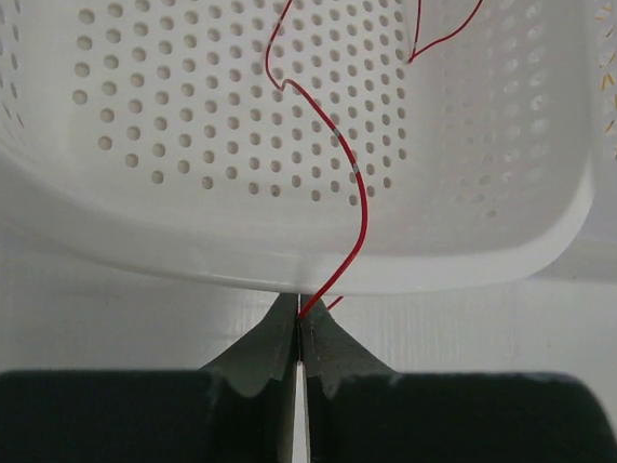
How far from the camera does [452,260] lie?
0.13m

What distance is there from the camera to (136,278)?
0.17m

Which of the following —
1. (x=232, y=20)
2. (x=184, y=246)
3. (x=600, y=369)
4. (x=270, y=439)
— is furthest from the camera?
(x=600, y=369)

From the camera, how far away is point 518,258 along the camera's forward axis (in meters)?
0.15

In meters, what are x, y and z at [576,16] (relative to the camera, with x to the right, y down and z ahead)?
(0.112, -0.089, 0.180)

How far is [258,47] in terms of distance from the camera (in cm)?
21.0

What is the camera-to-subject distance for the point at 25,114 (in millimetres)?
155

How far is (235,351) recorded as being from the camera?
0.292 ft

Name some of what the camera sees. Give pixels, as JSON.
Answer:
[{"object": "single red wire", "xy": [364, 213]}]

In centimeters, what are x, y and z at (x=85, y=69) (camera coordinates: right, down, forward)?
(-9.2, -6.7, 17.5)

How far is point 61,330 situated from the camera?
15.9cm

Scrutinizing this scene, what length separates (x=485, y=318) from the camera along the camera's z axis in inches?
9.88

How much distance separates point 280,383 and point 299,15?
203 mm

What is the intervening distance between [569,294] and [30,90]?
1.065ft

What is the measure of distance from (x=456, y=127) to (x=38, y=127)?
195 mm

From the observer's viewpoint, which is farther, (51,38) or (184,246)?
(51,38)

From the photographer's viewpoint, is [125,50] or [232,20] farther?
[232,20]

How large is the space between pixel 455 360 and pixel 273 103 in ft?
0.56
